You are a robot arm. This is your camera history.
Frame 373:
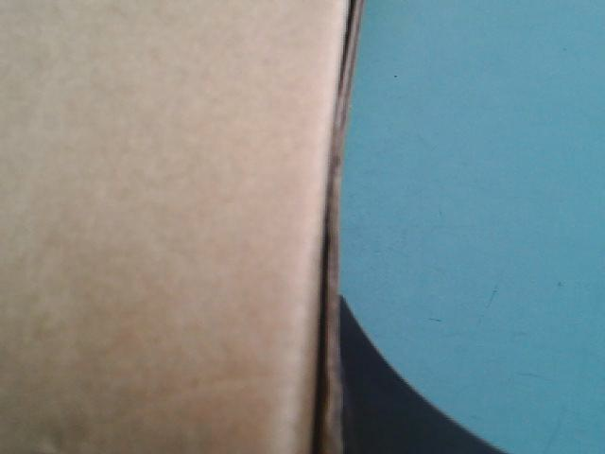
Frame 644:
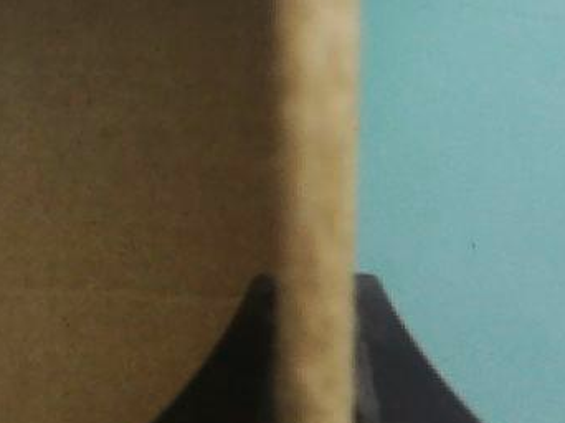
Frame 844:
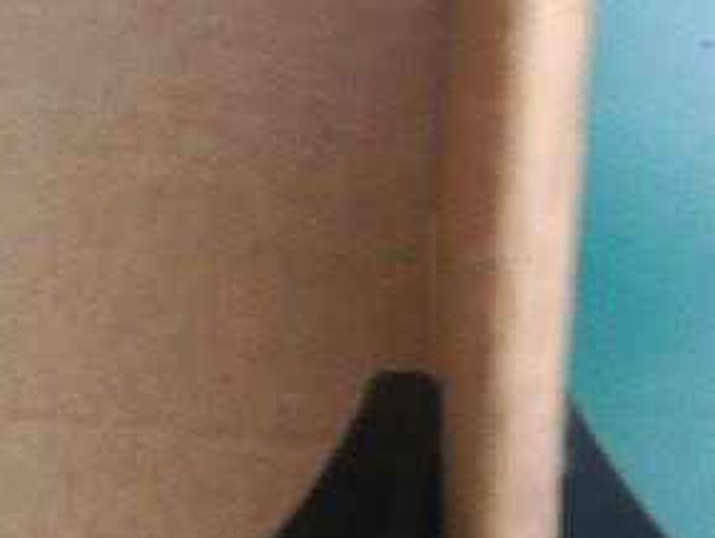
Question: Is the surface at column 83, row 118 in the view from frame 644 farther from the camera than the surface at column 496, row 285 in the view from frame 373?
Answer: No.

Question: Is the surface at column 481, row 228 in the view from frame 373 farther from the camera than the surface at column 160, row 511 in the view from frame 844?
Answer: Yes.

